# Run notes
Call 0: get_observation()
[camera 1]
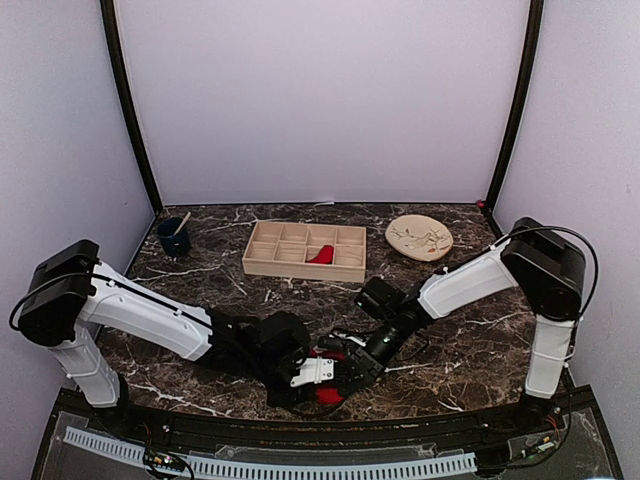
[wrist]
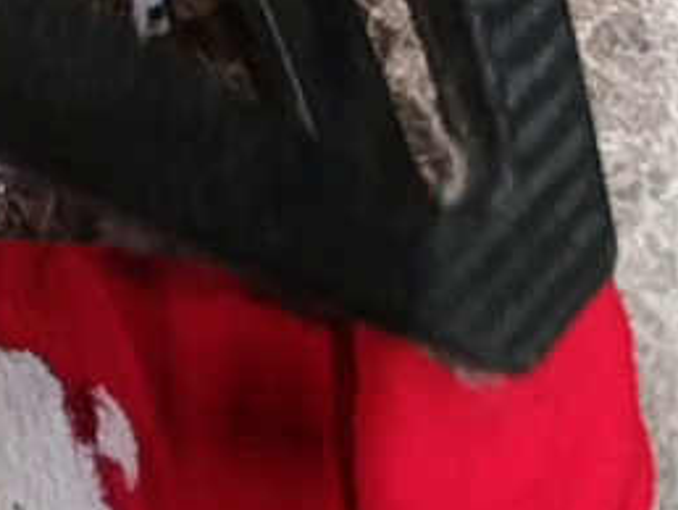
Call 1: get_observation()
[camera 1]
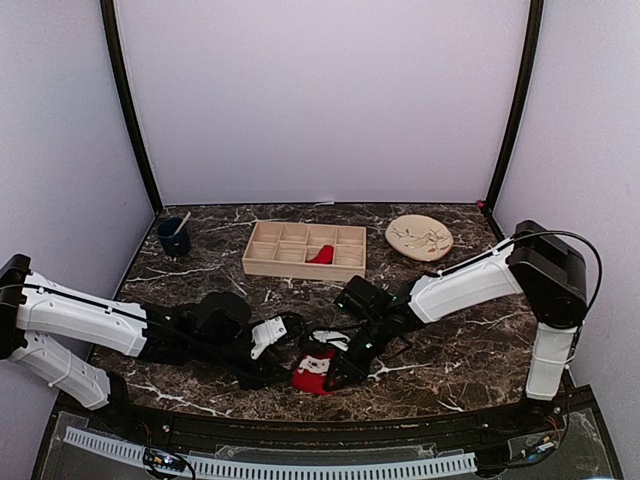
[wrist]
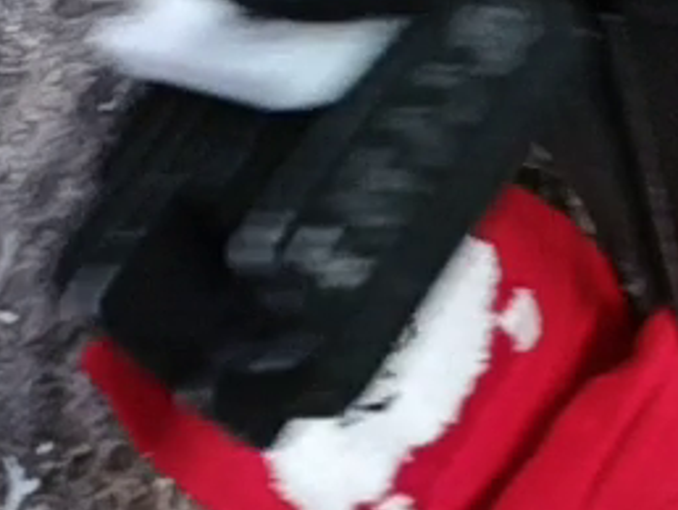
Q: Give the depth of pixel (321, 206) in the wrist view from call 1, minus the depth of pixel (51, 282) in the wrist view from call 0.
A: -4.4 centimeters
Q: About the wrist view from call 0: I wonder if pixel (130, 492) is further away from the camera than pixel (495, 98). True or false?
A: true
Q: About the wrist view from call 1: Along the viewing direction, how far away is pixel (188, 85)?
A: ~7.5 centimeters
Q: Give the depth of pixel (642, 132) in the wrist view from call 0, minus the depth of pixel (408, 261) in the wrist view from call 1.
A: 3.1 centimeters
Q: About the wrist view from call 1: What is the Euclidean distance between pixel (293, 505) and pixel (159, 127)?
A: ~9.9 centimeters
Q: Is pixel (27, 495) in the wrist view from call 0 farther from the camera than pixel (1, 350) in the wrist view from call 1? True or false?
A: false
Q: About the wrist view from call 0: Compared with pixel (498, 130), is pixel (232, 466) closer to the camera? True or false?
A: false
